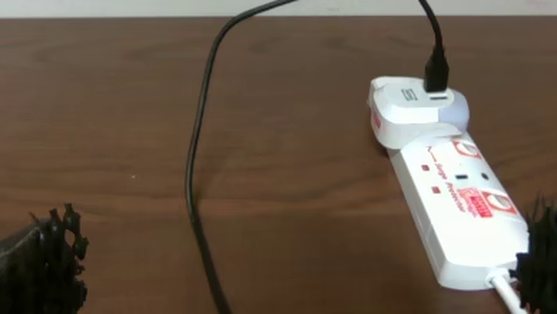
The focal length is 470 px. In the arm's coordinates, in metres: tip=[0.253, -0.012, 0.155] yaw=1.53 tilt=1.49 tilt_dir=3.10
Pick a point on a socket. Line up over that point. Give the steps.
Socket: at (453, 201)
Spot straight below the gripper: below the picture
Offset right in the picture ≈ 0.105 m
Offset up in the picture ≈ 0.161 m
Picture right, in the arm's axes = (cos(yaw), sin(yaw)) = (cos(1.53), sin(1.53)) = (0.041, 0.999)
Picture up, in the arm's axes = (-sin(yaw), cos(yaw)) = (-0.999, 0.041)
Move = offset right × picture right + offset up × picture up = 0.105 × (0.041, 0.999) + 0.161 × (-0.999, 0.041) = (-0.157, 0.111) m
Goal = tip + move = (0.253, -0.012) + (-0.157, 0.111) = (0.096, 0.099) m
Distance to move = √((-0.157)² + 0.111²) = 0.192 m
Lined up to begin with (within 0.02 m)? 0.192 ≥ 0.02, so no
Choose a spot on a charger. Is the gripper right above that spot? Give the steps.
Charger: at (189, 172)
Spot straight below the gripper: below the picture
Offset right in the picture ≈ -0.077 m
Offset up in the picture ≈ 0.209 m
Picture right, in the arm's axes = (cos(yaw), sin(yaw)) = (cos(1.53), sin(1.53)) = (0.041, 0.999)
Picture up, in the arm's axes = (-sin(yaw), cos(yaw)) = (-0.999, 0.041)
Move = offset right × picture right + offset up × picture up = -0.077 × (0.041, 0.999) + 0.209 × (-0.999, 0.041) = (-0.212, -0.068) m
Goal = tip + move = (0.253, -0.012) + (-0.212, -0.068) = (0.041, -0.080) m
Distance to move = √((-0.212)² + (-0.068)²) = 0.223 m
Lined up (within 0.02 m)? 0.223 ≥ 0.02, so no
